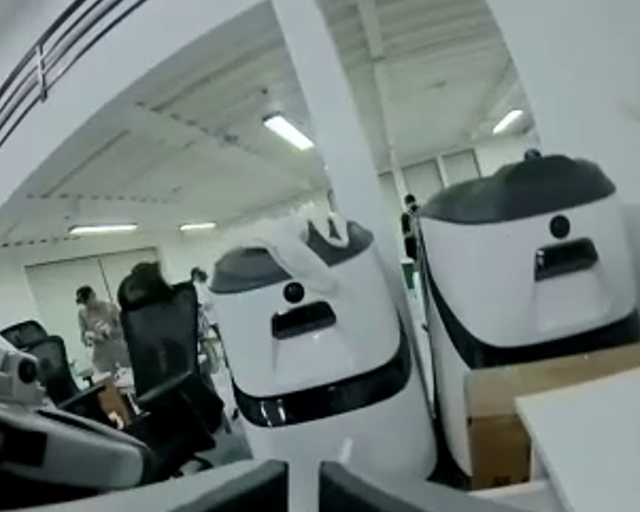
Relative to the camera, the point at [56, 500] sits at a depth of 11 cm.
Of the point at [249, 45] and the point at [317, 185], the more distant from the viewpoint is the point at [317, 185].
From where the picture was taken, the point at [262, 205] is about 510 cm away.
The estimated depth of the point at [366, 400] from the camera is 81 cm.
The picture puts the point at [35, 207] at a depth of 315 cm.
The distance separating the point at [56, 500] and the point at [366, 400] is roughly 79 cm.
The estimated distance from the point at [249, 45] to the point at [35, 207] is 325 cm.
